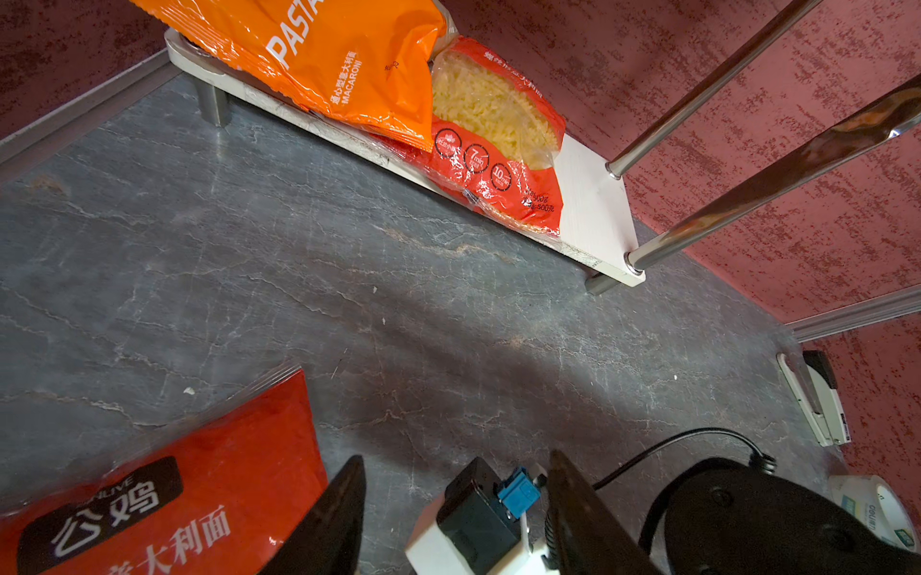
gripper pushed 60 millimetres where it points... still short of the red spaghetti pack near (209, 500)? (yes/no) no
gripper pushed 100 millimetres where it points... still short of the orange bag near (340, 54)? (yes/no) yes
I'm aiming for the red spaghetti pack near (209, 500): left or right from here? left
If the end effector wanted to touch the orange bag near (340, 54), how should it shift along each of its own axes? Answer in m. 0.083 metres left / 0.124 metres up / 0.229 metres forward
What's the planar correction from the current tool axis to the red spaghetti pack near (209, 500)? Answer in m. 0.118 metres left / 0.068 metres down
